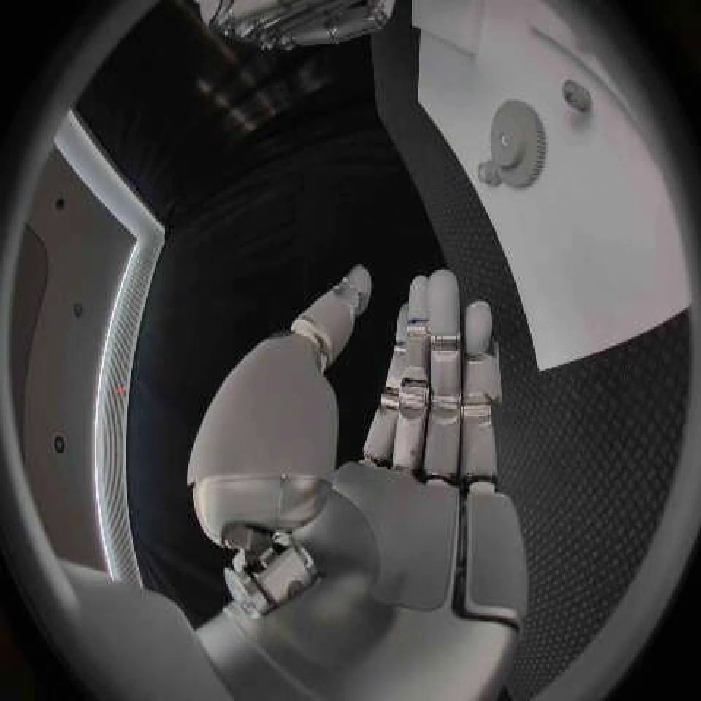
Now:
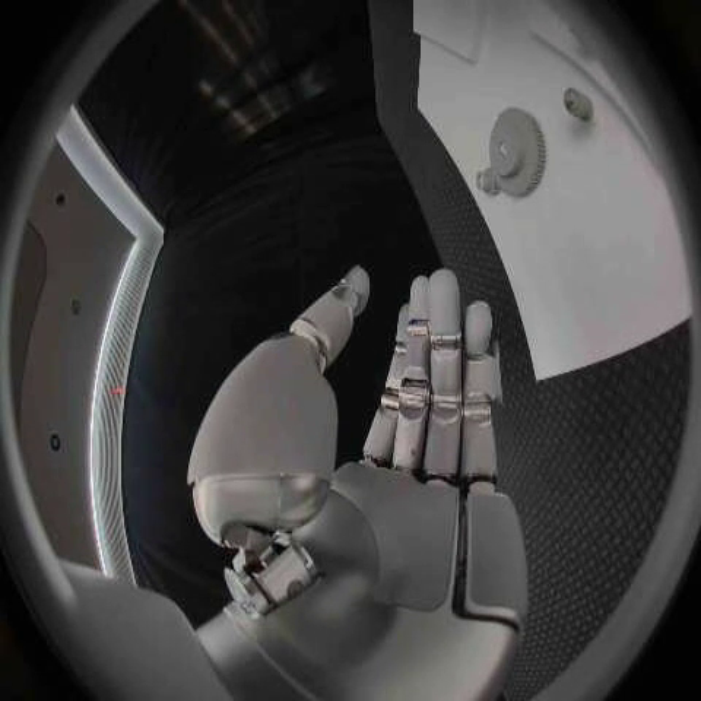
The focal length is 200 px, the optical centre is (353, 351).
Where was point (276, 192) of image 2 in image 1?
[277, 189]
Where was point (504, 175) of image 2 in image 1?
[505, 167]
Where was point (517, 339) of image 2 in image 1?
[520, 330]
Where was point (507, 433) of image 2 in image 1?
[511, 423]
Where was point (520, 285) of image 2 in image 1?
[522, 276]
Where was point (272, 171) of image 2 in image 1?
[272, 168]
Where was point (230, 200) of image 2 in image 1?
[230, 199]
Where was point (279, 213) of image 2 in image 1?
[280, 210]
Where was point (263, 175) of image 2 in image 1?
[263, 173]
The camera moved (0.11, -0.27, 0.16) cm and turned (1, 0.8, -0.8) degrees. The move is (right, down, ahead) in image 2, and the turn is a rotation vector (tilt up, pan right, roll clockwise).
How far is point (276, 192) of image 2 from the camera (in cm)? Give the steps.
Match in image 1: (277, 189)
Lens distortion: too large to triangulate
Depth ≈ 111.7 cm
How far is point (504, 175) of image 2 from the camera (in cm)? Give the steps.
Match in image 1: (505, 167)
Lens distortion: too large to triangulate
Depth ≈ 11.1 cm
